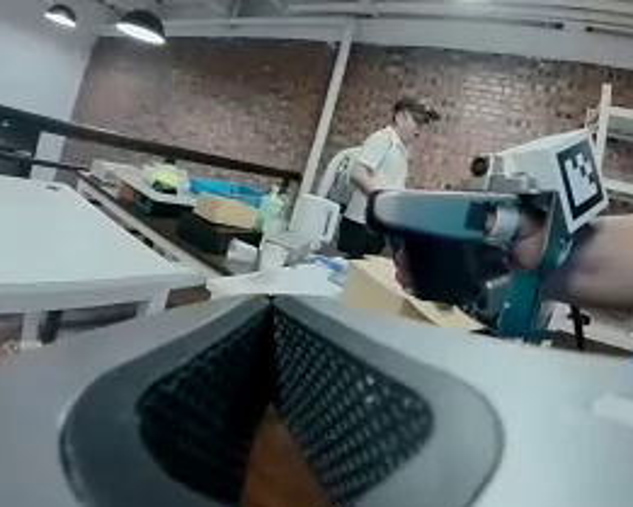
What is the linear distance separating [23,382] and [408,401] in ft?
0.24

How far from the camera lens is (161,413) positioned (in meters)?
0.08

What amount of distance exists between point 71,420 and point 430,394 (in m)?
0.06

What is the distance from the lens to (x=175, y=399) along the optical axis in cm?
8.0

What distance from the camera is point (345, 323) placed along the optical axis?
0.10 metres

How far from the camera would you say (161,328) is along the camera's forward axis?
0.09m

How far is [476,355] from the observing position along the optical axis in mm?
81

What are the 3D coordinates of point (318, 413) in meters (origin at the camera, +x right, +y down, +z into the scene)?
(0.001, 0.043, 0.102)

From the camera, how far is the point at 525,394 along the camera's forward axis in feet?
0.23

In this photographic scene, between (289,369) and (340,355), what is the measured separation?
2.5cm

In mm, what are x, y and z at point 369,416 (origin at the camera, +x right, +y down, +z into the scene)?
(12, 37, 87)

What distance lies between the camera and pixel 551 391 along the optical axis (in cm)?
7.0

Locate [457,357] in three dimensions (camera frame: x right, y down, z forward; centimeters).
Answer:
(3.0, 2.3, 8.1)

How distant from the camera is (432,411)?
0.07m

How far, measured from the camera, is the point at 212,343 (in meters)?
0.09

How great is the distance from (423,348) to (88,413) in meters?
0.07

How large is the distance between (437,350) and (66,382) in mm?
75
